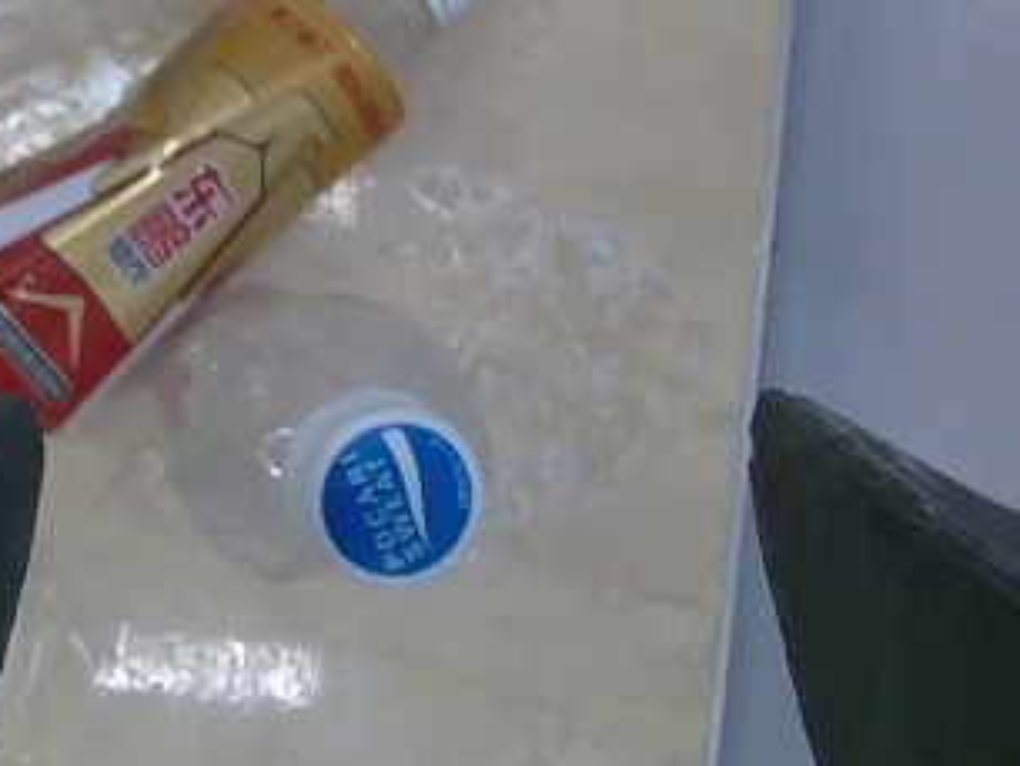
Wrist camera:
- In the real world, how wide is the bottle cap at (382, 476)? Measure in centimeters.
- I'd say 2.8 cm.
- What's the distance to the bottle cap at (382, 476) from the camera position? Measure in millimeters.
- Approximately 208 mm.
